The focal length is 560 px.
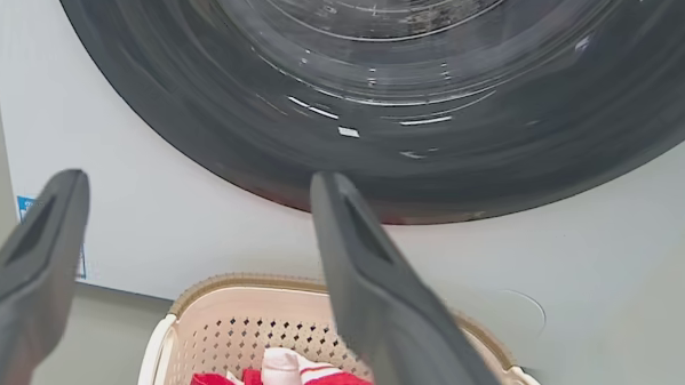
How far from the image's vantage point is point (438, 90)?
0.410m

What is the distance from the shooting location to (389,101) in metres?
0.409

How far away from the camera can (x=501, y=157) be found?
1.357ft

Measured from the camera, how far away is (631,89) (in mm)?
382

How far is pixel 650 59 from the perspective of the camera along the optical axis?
0.372 m

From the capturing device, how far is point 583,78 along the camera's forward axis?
39.0 cm

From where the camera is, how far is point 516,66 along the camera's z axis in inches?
15.71
